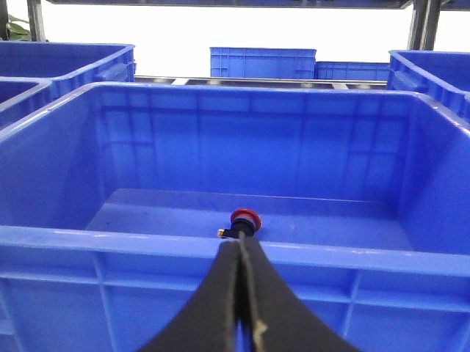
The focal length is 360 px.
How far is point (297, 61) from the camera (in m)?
1.470
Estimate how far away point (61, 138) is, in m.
0.398
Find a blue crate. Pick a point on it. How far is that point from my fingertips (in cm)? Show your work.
Where the fingertips would meet: pixel (242, 266), depth ≈ 11.7 cm
Blue crate: pixel (247, 62), depth ≈ 148.3 cm
Forward = object depth - fingertip depth = 148.3 - 11.7 = 136.6 cm
Right of the fingertips ≈ 5.5 cm
Down from the fingertips ≈ -46.2 cm
Straight-line distance = √(forward² + right² + down²) = √(136.6² + 5.5² + (-46.2)²) = 144.3 cm
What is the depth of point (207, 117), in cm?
48.2
